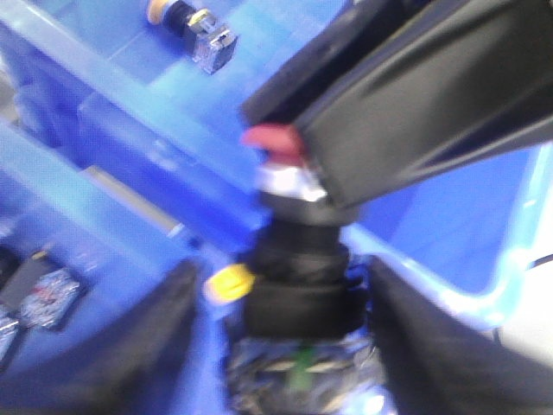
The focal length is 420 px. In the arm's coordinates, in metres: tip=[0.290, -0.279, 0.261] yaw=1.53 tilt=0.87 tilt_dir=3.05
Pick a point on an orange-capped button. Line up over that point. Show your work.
Orange-capped button: pixel (186, 17)
Spot straight below the gripper: (275, 311)
Gap right in the picture: about -0.070 m
Gap up in the picture: about 0.283 m
Picture right, in the arm's axes = (cos(yaw), sin(yaw)) = (cos(1.53), sin(1.53)) = (0.041, 0.999)
Picture up, in the arm's axes = (-sin(yaw), cos(yaw)) = (-0.999, 0.041)
Move = gap right * picture right + gap up * picture up = -0.070 * (0.041, 0.999) + 0.283 * (-0.999, 0.041) = (-0.286, -0.058) m
Goal = tip + move = (0.290, -0.279) + (-0.286, -0.058) = (0.004, -0.337) m
Length of the move = sqrt((-0.286)^2 + (-0.058)^2) = 0.292 m
Lined up to begin with (within 0.02 m)? 0.292 >= 0.02, so no
